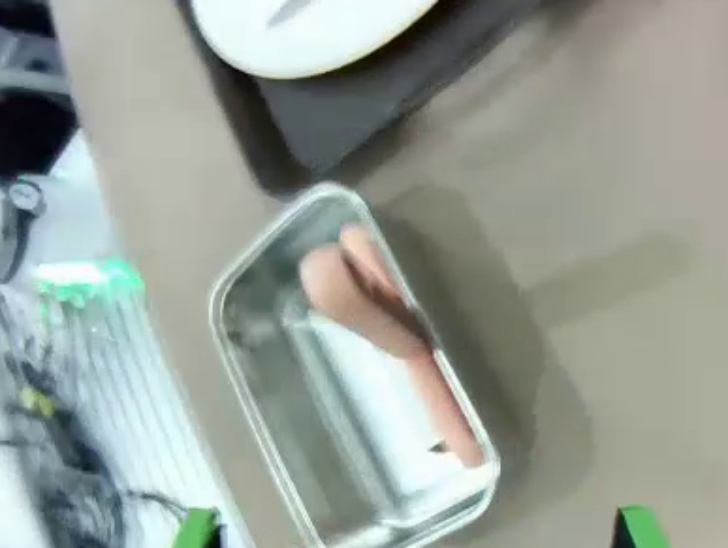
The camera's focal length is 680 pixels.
I'm trying to figure out how much farther back the spot at (x=47, y=349) is than the spot at (x=561, y=402). Any idea, in centimetres? Number only.
Answer: 56.8
please estimate depth for the spot at (x=21, y=264)
Measure in centimetres. Number only.
Answer: 71.4
Estimate how far the spot at (x=311, y=68) lies from the spot at (x=561, y=402) in the physical scene. Measure in centimetres. Number only.
Answer: 24.2
Which one is closer to the lens, the spot at (x=311, y=68) or the spot at (x=599, y=132), in this image?
Answer: spot at (x=599, y=132)
Camera distance of the spot at (x=458, y=467), in centimetres? Number only.
Answer: 36.2
